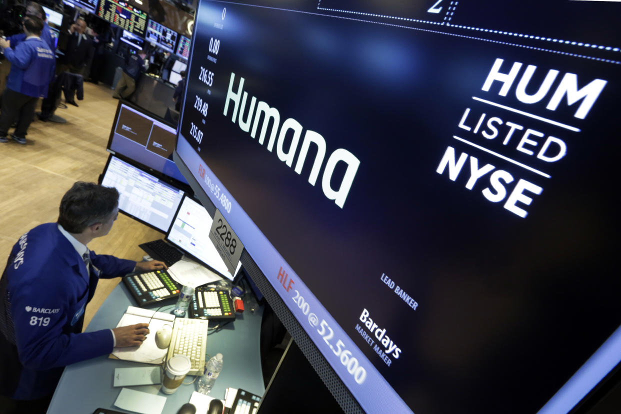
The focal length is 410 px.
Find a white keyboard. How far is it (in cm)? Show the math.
Pixel: (190, 342)
Edge pixels: (185, 318), (195, 374)
Span in pixels = √((195 - 185)² + (374 - 318)²) = 57 px
Actual span ≈ 21.5 cm
Distance from the camera = focal length · actual span / span in pixels = 410 · 21.5 / 57 = 154.6 cm
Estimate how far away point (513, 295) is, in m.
0.58
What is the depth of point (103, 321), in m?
1.58
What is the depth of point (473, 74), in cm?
62.6
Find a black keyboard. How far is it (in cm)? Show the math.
Pixel: (152, 287)
Edge pixels: (125, 285), (181, 288)
Span in pixels = √((181 - 125)² + (288 - 285)²) = 56 px
Actual span ≈ 24.1 cm
Distance from the camera = focal length · actual span / span in pixels = 410 · 24.1 / 56 = 176.4 cm
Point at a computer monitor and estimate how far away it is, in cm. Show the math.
Pixel: (197, 236)
Edge pixels: (179, 207), (231, 280)
Span in pixels = √((231 - 179)² + (280 - 207)²) = 90 px
Actual span ≈ 42.8 cm
Distance from the camera = focal length · actual span / span in pixels = 410 · 42.8 / 90 = 195.0 cm
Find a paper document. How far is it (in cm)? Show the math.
Pixel: (149, 342)
Edge pixels: (138, 362), (149, 310)
Span in pixels = √((149 - 138)² + (362 - 310)²) = 53 px
Actual span ≈ 19.3 cm
Distance from the camera = focal length · actual span / span in pixels = 410 · 19.3 / 53 = 149.3 cm
